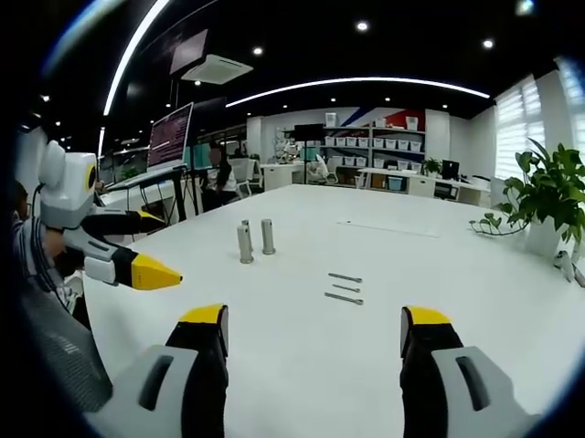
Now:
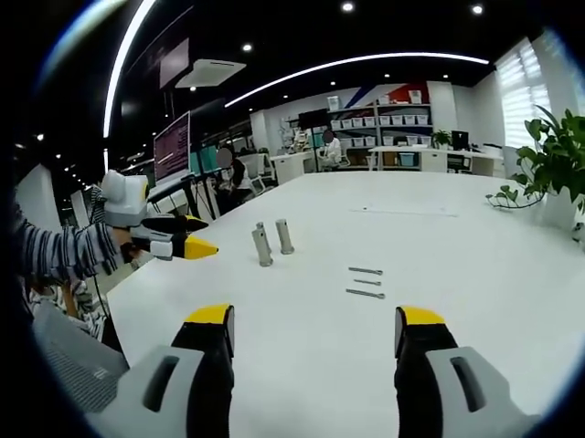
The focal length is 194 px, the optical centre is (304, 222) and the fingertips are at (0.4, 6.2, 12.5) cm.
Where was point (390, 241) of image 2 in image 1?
[372, 253]
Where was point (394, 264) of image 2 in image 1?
[374, 274]
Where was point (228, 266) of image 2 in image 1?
[209, 260]
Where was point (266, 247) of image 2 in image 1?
[248, 245]
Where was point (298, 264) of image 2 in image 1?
[279, 265]
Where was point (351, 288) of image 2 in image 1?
[330, 292]
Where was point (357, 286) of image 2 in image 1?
[336, 291]
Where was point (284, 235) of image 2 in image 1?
[268, 236]
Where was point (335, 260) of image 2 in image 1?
[315, 265]
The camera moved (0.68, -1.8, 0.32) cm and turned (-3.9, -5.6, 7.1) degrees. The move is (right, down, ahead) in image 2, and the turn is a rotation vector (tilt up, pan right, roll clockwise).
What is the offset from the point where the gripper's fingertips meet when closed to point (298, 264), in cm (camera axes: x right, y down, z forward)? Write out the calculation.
In image 1: (279, 265)
Lens distortion: small
Corrected for the turn = (279, 265) rotated by (3.9, 5.6, -7.1) degrees = (303, 253)
Disparity in y = 253 - 264 = -11 px
Pixels from centre = 253 - 222 = 31 px
Depth = (focal length * move down - pixels from centre * move ahead) / disparity = (194 * (-1.8) - 31 * 0.32) / (-11) = (-349.2 - 9.92) / (-11) = -359.12 / (-11) = 32.6 cm
Right of the camera = (x - centre x) * depth / focal length = (298 - 304) * 32.6 / 194 = -1.0 cm
Down from the camera = (y - centre y) * depth / focal length = (264 - 222) * 32.6 / 194 = 7.1 cm
From the fingertips = (right, down, depth) - fingertips = (-1.0, 7.1, 32.6) - (0.4, 6.2, 12.5) = (-1.4, 0.9, 20.1) cm
Between the fingers? no
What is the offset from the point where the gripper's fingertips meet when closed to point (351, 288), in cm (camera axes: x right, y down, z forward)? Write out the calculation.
In image 1: (330, 292)
Lens distortion: too large to triangulate
Depth by eye: about 24.9 cm
Right of the camera: about 6.4 cm
Down from the camera: about 9.0 cm
From the fingertips = (right, down, depth) - fingertips = (6.4, 9.0, 24.9) - (0.4, 6.2, 12.5) = (6.0, 2.8, 12.4) cm
Between the fingers? no
